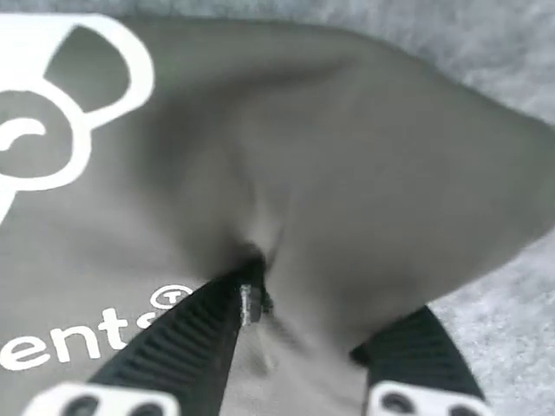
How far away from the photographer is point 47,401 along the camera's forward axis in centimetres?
7.0

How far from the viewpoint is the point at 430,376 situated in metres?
0.083

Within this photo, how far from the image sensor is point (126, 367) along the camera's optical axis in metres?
0.083

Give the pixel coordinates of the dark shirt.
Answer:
(348, 173)

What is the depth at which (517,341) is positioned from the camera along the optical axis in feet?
0.478

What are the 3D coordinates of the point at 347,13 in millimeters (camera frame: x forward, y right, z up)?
(76, 12, 38)

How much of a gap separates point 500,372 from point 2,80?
188 mm

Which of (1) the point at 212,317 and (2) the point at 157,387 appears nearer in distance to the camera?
(2) the point at 157,387

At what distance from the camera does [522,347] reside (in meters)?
0.148

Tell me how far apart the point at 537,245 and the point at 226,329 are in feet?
0.302

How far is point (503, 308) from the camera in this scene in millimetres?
133

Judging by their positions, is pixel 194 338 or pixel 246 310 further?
pixel 246 310

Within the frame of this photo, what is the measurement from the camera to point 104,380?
0.259ft

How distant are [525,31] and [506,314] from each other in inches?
3.75

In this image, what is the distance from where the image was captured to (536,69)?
0.084 metres

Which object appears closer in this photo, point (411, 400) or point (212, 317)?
point (411, 400)

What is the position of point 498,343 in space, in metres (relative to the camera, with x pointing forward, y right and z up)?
(0.145, 0.078, -0.050)

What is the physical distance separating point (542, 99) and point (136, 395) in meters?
0.106
